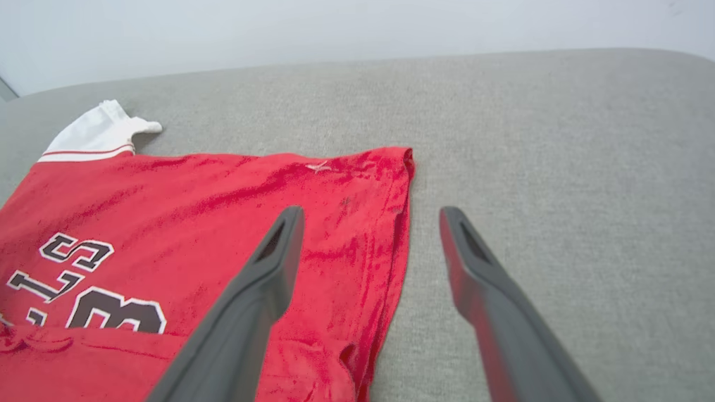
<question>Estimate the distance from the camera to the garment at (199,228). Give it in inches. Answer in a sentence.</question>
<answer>The camera sees the garment at (199,228) at a depth of 10.6 in.</answer>
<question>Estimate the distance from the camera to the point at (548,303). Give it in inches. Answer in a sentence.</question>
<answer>The camera sees the point at (548,303) at a depth of 7.7 in.</answer>
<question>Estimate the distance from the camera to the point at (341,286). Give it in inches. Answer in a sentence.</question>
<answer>The camera sees the point at (341,286) at a depth of 8.6 in.</answer>
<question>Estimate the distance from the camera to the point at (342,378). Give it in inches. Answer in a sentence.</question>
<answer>The camera sees the point at (342,378) at a depth of 6.8 in.</answer>
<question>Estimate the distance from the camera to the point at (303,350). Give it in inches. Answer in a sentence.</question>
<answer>The camera sees the point at (303,350) at a depth of 7.6 in.</answer>
